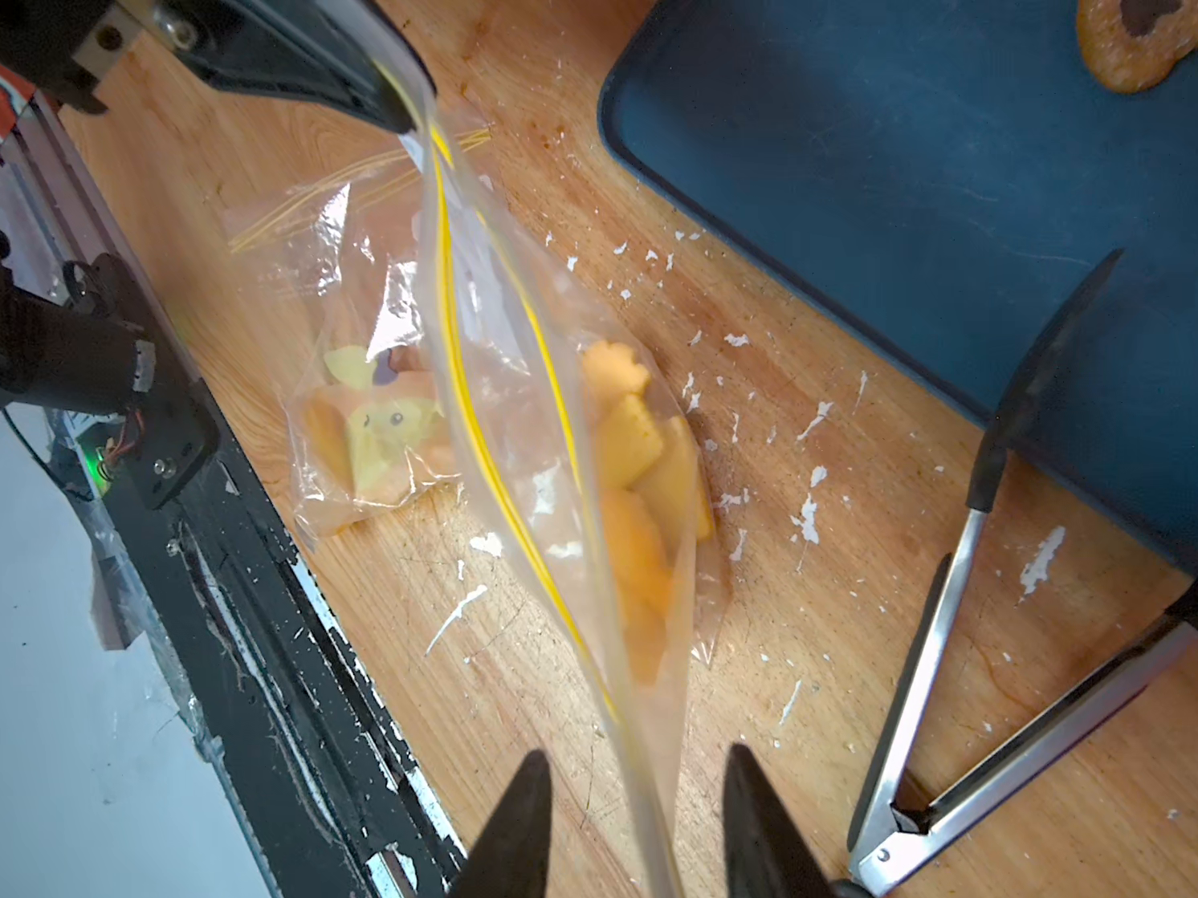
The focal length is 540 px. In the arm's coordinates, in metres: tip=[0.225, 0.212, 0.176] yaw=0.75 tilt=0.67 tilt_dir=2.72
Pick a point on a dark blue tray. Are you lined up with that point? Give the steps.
Dark blue tray: pixel (904, 148)
Spot straight below the gripper: (746, 641)
Error right in the image ≈ 0.078 m
Error up in the image ≈ 0.208 m
Image right, in the arm's axes = (cos(yaw), sin(yaw)) = (cos(0.75), sin(0.75)) = (0.732, 0.682)
Image up, in the arm's axes = (-sin(yaw), cos(yaw)) = (-0.682, 0.732)
Move = error right · image right + error up · image up = 0.078 · (0.732, 0.682) + 0.208 · (-0.682, 0.732) = (-0.085, 0.205) m
Target = tip + move = (0.225, 0.212) + (-0.085, 0.205) = (0.140, 0.417) m
Distance to move = √((-0.085)² + 0.205²) = 0.222 m
Lined up (within 0.02 m)? 0.222 ≥ 0.02, so no
